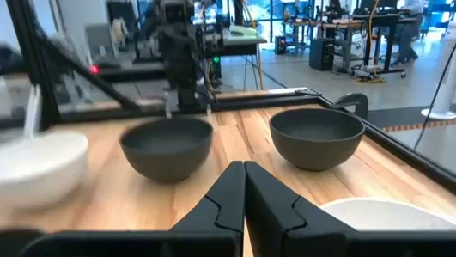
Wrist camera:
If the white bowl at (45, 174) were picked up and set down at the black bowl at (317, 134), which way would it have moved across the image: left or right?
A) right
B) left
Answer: A
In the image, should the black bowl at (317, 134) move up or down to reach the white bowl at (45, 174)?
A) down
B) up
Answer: A
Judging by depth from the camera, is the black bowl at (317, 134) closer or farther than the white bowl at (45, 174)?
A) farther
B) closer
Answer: A
